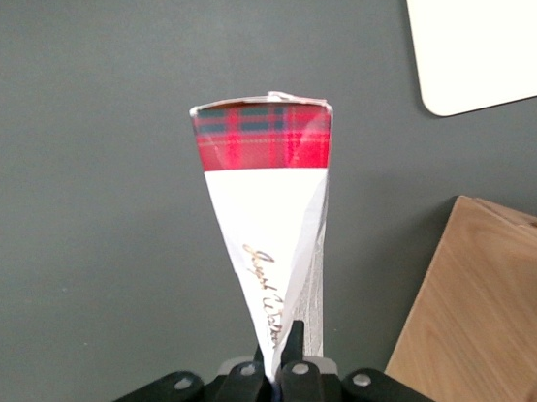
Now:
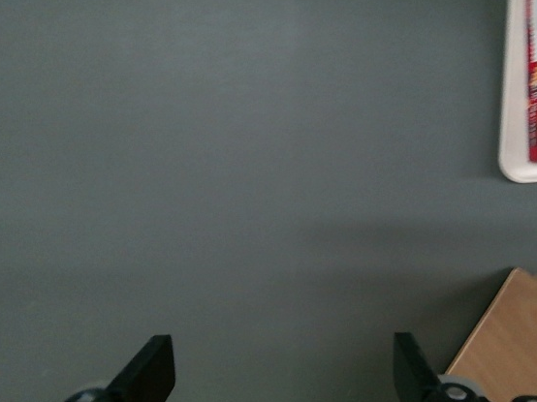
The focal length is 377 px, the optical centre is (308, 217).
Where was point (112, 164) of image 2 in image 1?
[103, 159]
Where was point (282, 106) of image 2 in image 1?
[227, 85]
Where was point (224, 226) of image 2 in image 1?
[200, 196]
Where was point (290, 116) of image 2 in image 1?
[235, 93]
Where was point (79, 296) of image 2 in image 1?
[99, 273]
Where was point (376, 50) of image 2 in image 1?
[297, 22]
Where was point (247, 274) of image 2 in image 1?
hidden
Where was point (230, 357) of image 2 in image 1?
[227, 309]
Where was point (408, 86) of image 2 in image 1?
[331, 47]
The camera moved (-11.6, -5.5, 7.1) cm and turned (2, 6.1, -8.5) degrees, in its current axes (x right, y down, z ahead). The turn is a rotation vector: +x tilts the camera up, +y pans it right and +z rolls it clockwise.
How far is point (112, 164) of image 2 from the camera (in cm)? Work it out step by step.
Same point in image 1: (103, 159)
Lens distortion: small
Corrected for the turn = (103, 159) rotated by (-2, -6.1, 8.5) degrees = (60, 135)
Shift in x = 60 - 112 = -52 px
Pixels from centre = 60 - 308 = -248 px
Depth = (focal length * move right - pixels from centre * move ahead) / shift = (377 * (-11.6) - (-248) * 7.1) / (-52) = (-4373.2 - (-1760.8)) / (-52) = -2612.4 / (-52) = 50.2 cm
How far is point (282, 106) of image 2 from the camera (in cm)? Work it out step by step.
Same point in image 1: (227, 85)
Lens distortion: small
Corrected for the turn = (227, 85) rotated by (-2, -6.1, 8.5) degrees = (205, 83)
Shift in x = 205 - 282 = -77 px
Pixels from centre = 205 - 308 = -103 px
Depth = (focal length * move right - pixels from centre * move ahead) / shift = (377 * (-11.6) - (-103) * 7.1) / (-77) = (-4373.2 - (-731.3)) / (-77) = -3641.9 / (-77) = 47.3 cm
